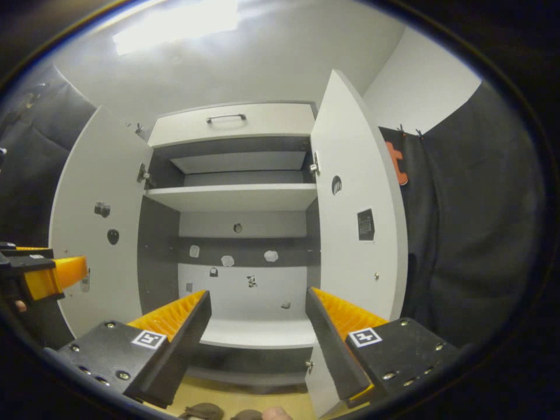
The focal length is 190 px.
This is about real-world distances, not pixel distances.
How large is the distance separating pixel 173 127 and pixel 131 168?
19.8 cm

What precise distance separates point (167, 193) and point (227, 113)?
31.4 centimetres

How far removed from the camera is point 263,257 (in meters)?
0.661

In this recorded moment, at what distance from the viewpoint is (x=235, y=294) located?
2.013 feet

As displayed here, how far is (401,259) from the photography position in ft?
0.484

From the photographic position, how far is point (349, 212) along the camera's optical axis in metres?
0.266

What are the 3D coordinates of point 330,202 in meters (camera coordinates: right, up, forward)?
(0.096, 0.016, 0.348)

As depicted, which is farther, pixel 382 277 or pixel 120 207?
pixel 120 207

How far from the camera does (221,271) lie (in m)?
0.636

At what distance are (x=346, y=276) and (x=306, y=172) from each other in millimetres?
450

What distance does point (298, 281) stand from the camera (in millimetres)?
643

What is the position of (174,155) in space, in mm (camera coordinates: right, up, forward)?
(-327, 199, 500)

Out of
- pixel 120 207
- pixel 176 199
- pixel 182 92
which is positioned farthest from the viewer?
pixel 182 92

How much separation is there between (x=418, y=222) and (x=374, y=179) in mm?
699

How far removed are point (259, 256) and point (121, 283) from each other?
1.551ft

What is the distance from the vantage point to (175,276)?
600 mm

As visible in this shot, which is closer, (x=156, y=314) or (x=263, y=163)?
(x=156, y=314)

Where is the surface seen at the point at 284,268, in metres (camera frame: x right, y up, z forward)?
(0.020, -0.239, 0.654)

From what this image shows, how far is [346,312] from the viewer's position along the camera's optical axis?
0.327ft

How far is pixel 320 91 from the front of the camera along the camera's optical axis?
1591 mm

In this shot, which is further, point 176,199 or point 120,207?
point 176,199

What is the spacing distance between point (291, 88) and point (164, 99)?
1270 millimetres

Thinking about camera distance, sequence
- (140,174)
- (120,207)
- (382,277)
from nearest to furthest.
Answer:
(382,277)
(120,207)
(140,174)
